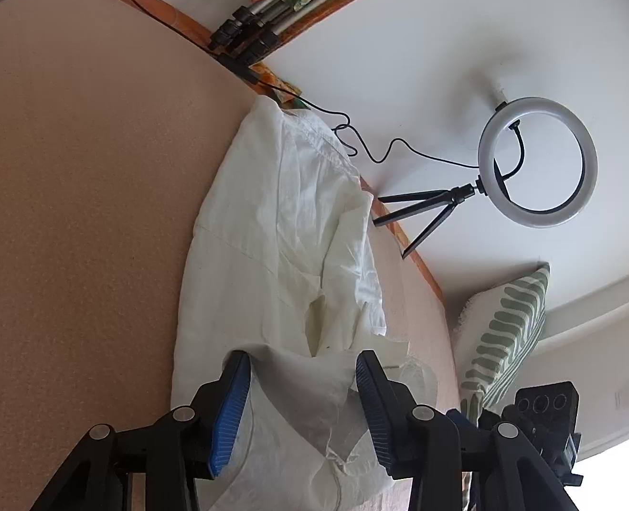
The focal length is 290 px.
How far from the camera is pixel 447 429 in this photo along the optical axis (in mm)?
63

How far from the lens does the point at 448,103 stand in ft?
1.421

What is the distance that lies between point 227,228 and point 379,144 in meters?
0.427

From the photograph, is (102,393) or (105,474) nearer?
(105,474)

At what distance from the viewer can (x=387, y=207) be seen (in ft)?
2.142

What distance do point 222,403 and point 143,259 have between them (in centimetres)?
11.0

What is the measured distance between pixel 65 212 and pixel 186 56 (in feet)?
0.830

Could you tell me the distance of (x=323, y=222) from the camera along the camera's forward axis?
1.075ft

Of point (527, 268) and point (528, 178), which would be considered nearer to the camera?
point (528, 178)

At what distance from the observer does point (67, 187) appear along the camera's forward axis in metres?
0.120

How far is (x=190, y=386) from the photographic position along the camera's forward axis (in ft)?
0.413

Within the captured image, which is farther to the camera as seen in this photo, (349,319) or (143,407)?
(349,319)

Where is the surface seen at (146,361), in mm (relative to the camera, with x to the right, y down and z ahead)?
(-87, 53, 125)

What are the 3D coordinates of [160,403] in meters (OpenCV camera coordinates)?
(-0.079, 0.074, 0.120)

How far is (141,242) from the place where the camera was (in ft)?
0.496

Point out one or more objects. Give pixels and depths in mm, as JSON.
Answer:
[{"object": "striped pillow", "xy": [505, 333], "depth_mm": 783}, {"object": "small tripod", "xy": [436, 202], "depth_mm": 507}, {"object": "white garment", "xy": [281, 232], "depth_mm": 225}]

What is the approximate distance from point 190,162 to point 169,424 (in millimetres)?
200

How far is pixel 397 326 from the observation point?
433 millimetres
